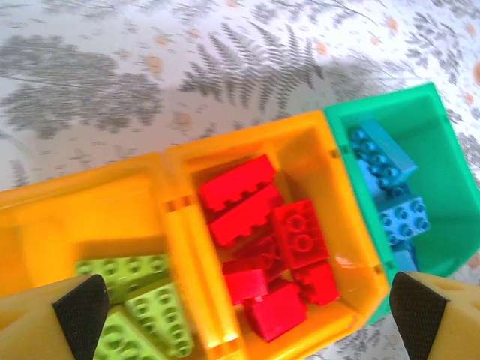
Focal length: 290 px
If you faced the camera, which of your ears, left or right, would be farther from the orange-yellow bin at 132,206?
Answer:
left
To approach the lime green lego at 124,274 from its side facing away from the gripper, should you come in from the right or left, in the camera's view?
Answer:
left
For the blue lego at 391,165 to have a larger x coordinate than the lime green lego at 124,274, which way must the x-axis increase across the image: right or left?
Answer:
right
